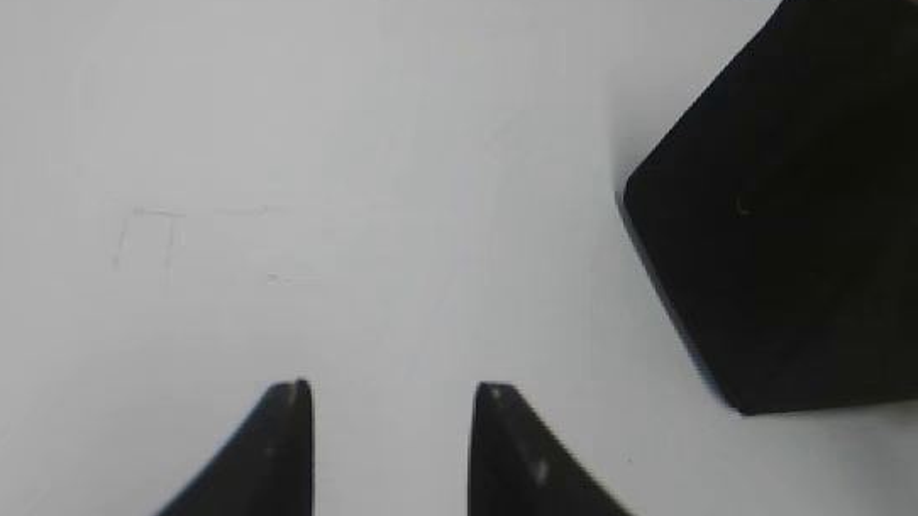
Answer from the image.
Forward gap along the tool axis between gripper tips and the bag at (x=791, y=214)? 0.227 m.
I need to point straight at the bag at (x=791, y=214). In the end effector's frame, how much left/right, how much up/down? Right: 0.167 m, down: 0.046 m.
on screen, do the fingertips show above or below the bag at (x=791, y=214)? Below.
